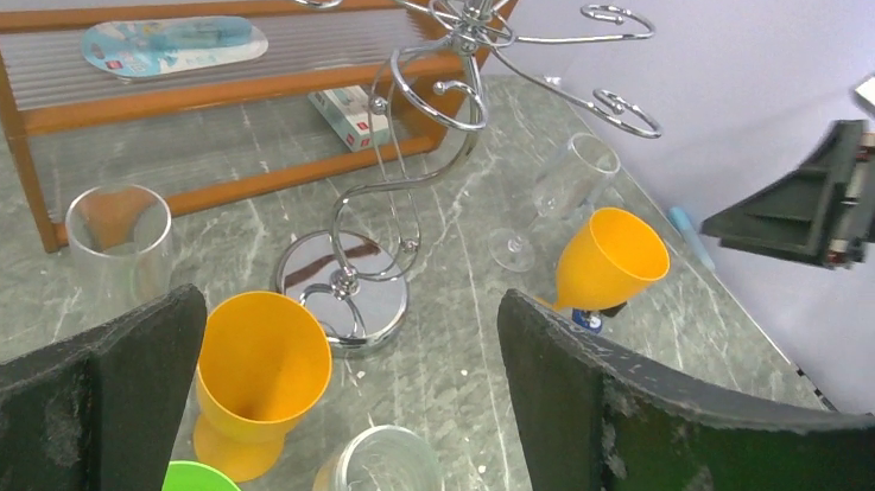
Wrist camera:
| distance, fingertips to the rack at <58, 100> | 0.359 metres. |
| required lateral move for the yellow-orange round cup at <596, 273> | Right. |
| the yellow-orange round cup at <596, 273> forward distance from tips along the gripper's axis | 0.189 metres. |
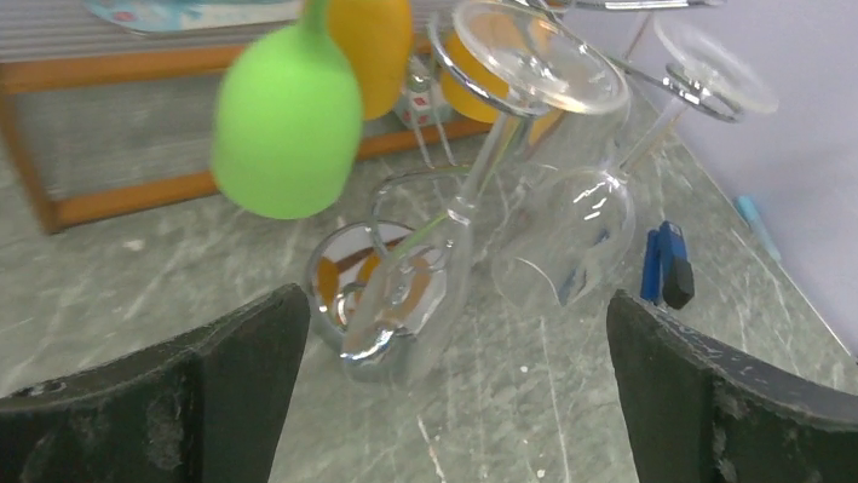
| distance, fingertips to the rack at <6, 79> | 0.335 metres. |
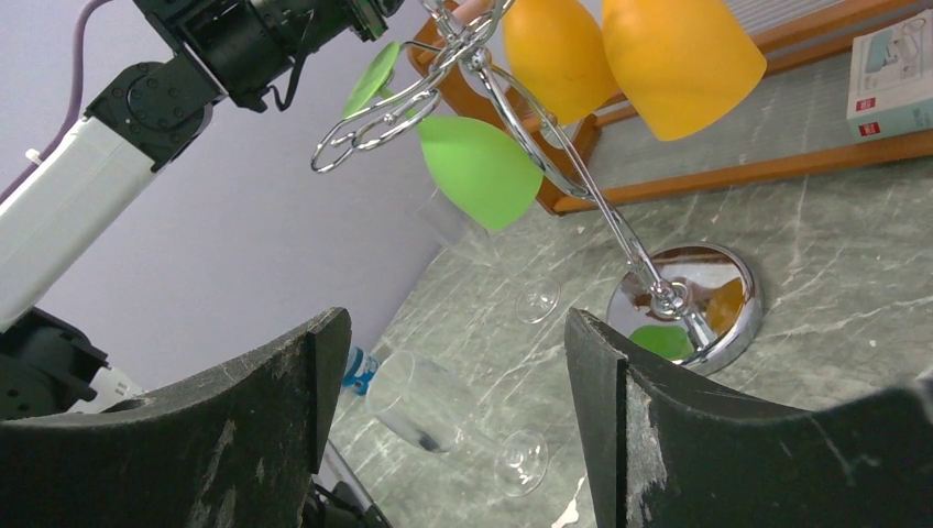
| distance, fingertips to the small box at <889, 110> | 0.432 metres. |
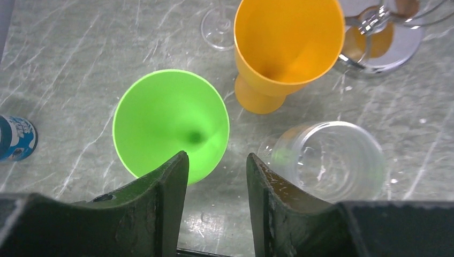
| distance, fingertips to the yellow-orange round cup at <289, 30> | 0.143 metres. |
